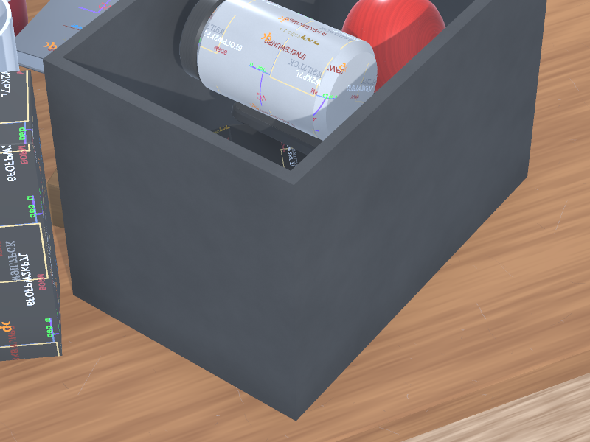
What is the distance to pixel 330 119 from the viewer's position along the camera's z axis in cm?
123.0

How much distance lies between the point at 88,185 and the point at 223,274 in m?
0.115

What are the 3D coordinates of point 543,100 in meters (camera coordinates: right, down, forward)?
(0.200, -0.097, 1.506)

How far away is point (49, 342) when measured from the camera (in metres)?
1.302

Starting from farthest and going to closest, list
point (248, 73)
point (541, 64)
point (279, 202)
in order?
1. point (541, 64)
2. point (248, 73)
3. point (279, 202)

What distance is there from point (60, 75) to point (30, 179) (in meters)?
0.069

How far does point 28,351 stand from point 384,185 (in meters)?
0.281

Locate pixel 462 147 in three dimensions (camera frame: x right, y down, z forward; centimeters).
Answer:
(11.7, -5.1, 131.0)

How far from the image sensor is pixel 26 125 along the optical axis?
1.184 meters

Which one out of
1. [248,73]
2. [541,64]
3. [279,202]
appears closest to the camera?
[279,202]

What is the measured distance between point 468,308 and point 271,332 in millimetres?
184

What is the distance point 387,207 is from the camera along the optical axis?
1245 mm

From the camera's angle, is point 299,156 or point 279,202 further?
point 299,156

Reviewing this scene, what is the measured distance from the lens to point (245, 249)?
1.187m

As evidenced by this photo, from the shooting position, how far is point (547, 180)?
4.723 feet

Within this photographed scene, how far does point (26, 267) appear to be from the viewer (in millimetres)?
1249

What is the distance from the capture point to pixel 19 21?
61.46 inches

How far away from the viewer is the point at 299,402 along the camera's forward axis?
126.1 cm

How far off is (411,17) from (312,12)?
0.579 feet

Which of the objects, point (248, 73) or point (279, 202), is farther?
point (248, 73)

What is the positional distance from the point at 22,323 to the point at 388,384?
0.255m

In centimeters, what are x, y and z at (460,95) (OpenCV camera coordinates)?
(11.2, -8.5, 126.7)

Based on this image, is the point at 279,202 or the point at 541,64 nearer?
the point at 279,202
